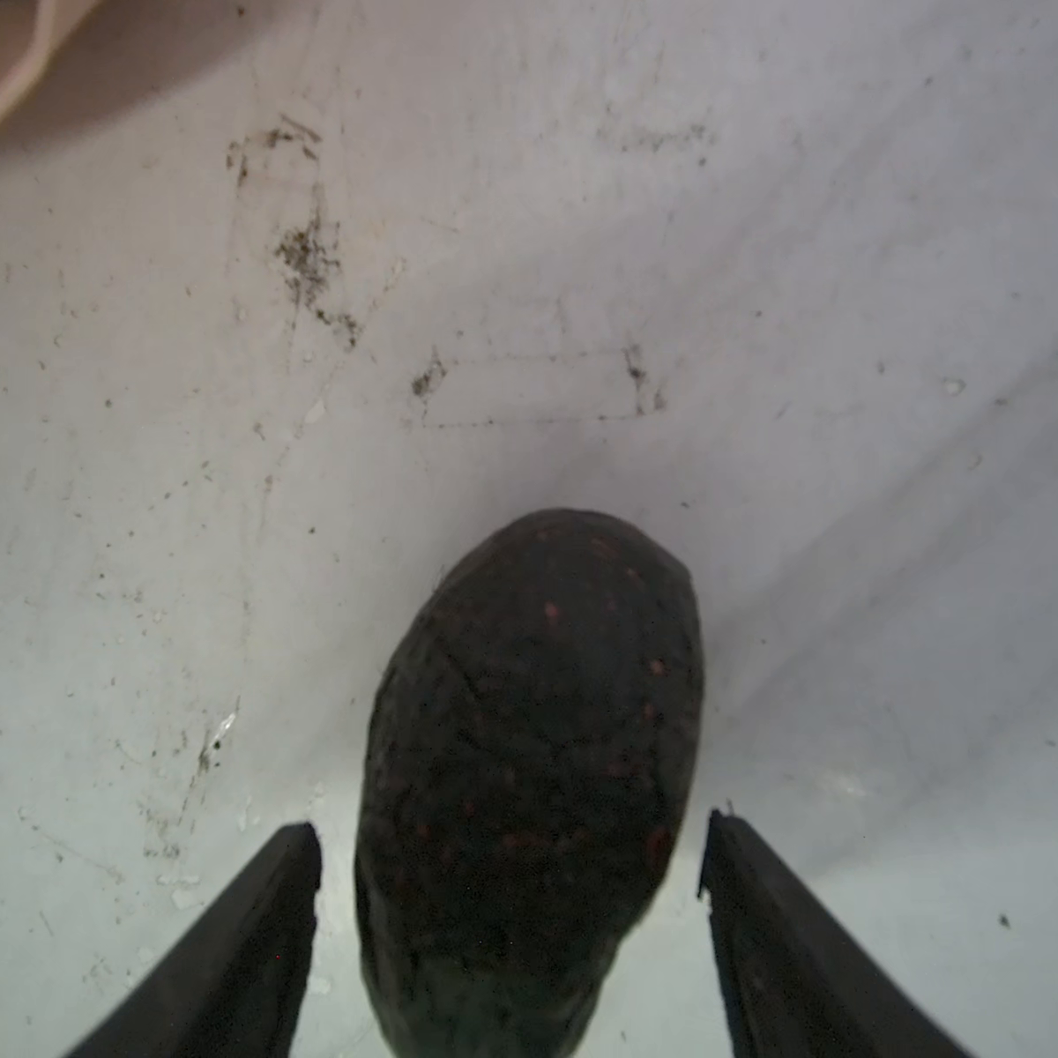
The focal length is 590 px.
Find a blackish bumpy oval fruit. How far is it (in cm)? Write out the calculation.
Position in the image: (542, 689)
Endpoints: (365, 770), (684, 806)
Apparent span = sqrt((684 - 365)^2 + (806 - 770)^2) = 321 px
Real span ≈ 4.8 cm
Depth = focal length * real span / apparent span = 590 * 4.8 / 321 = 8.8 cm
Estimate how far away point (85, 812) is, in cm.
14.8
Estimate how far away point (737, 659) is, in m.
0.117
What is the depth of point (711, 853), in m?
0.096
